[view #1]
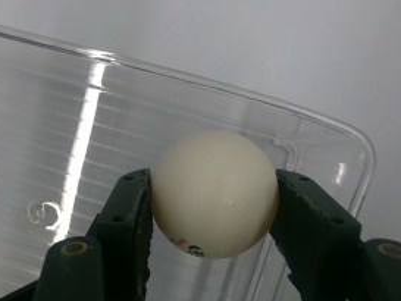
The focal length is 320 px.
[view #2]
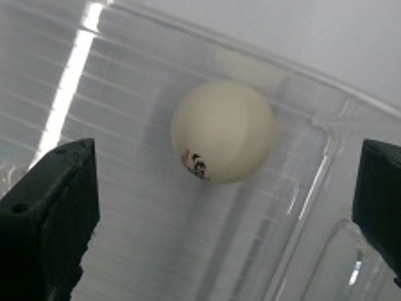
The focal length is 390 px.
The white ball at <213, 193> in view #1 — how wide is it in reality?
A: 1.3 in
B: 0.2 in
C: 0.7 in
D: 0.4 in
A: 1.3 in
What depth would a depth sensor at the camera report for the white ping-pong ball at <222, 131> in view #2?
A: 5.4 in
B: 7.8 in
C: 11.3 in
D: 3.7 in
A: 5.4 in
